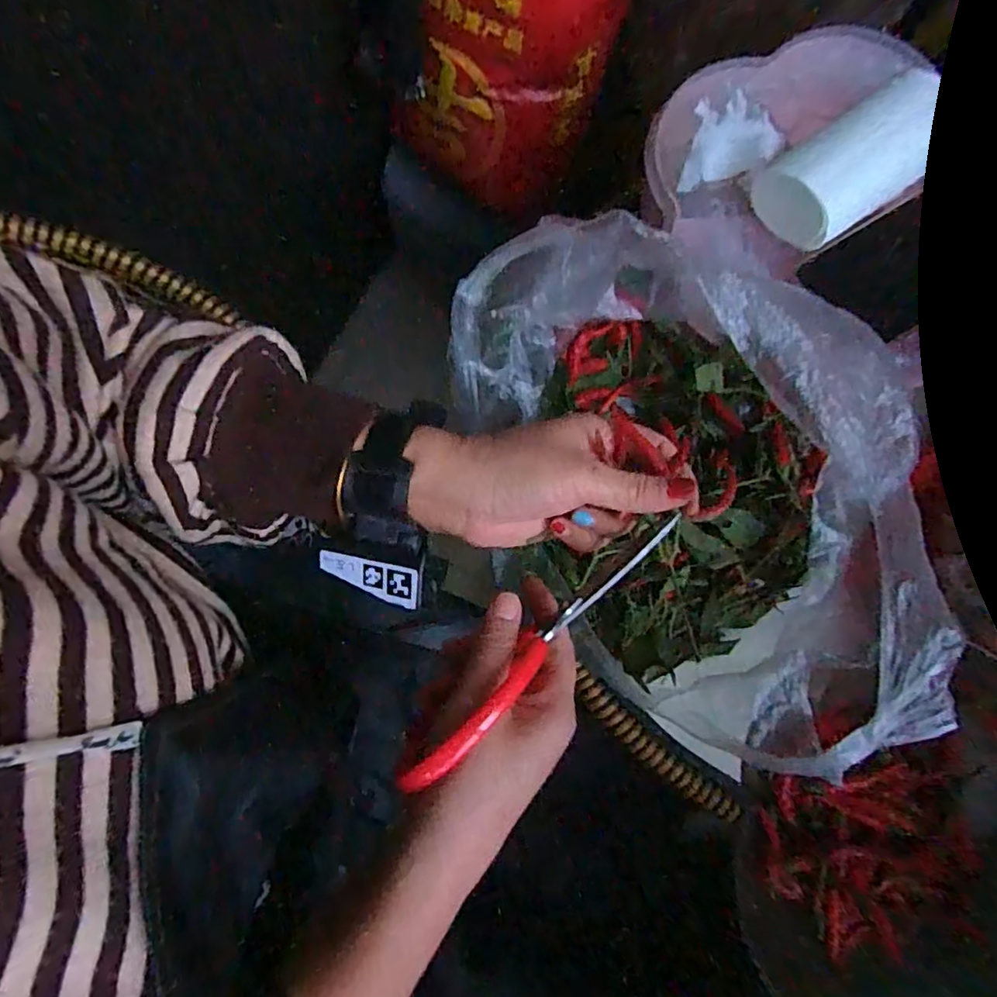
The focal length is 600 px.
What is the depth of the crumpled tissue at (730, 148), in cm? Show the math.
Opposite edges: (677, 179), (785, 145)
Real span ≈ 7.7 cm
Span in pixels = √((785 − 677)² + (179 − 145)²) = 113 px
Distance from the camera = focal length × real span / span in pixels = 600 × 7.7 / 113 = 40.9 cm
